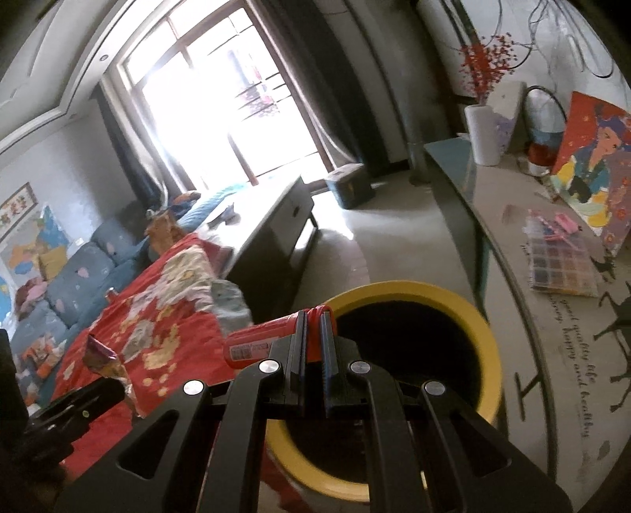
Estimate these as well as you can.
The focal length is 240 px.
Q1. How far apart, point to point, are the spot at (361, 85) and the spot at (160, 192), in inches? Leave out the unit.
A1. 88.4

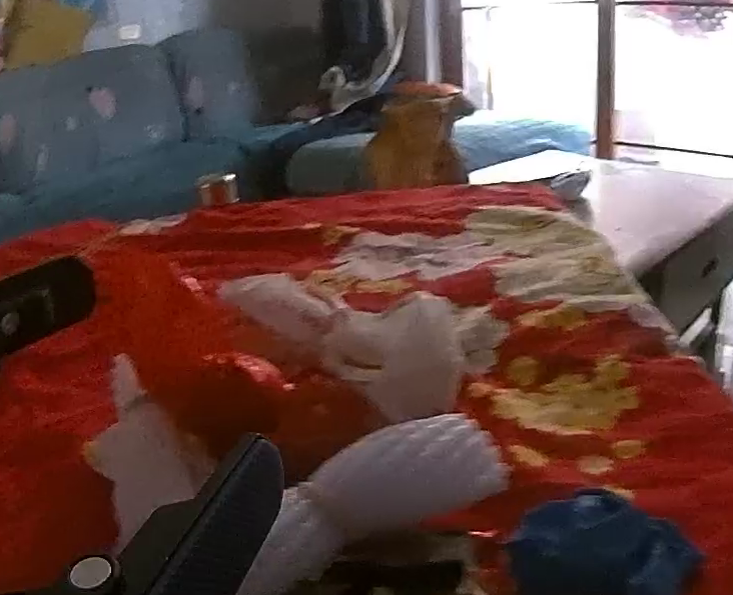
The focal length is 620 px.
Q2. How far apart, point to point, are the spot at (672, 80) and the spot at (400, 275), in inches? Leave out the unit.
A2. 83.7

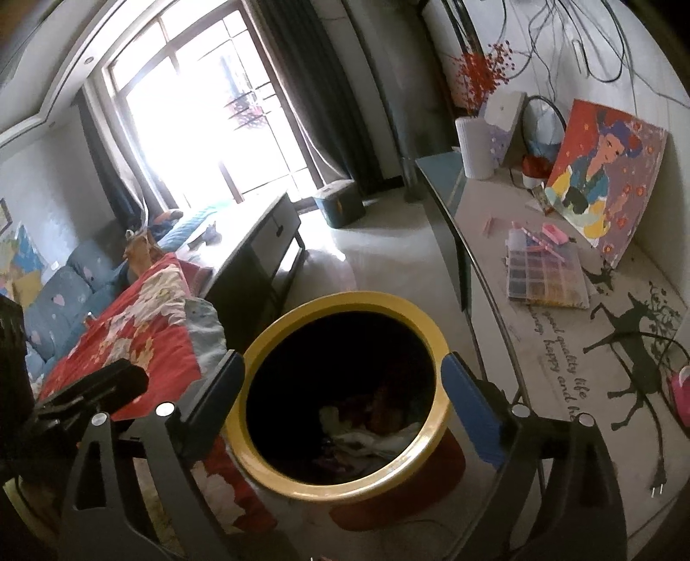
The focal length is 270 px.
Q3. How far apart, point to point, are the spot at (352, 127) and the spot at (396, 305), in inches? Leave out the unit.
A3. 66.8

